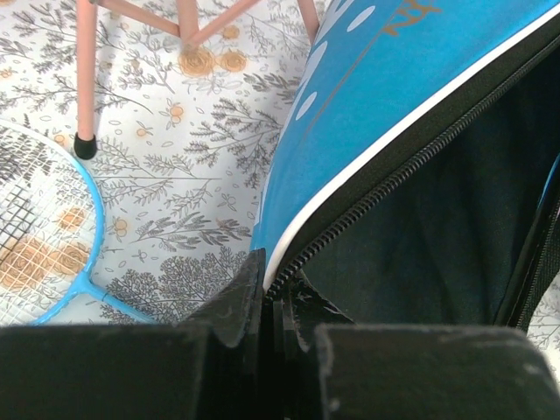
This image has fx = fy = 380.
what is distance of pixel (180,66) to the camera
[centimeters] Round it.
41 centimeters from the camera.
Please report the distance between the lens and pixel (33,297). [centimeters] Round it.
That's 33 centimeters.
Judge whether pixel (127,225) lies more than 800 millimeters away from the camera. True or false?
False
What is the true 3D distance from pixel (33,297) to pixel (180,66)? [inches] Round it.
I get 11 inches.
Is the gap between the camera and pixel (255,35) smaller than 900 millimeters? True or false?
True
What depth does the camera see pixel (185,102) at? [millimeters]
Somewhere near 398 millimeters.
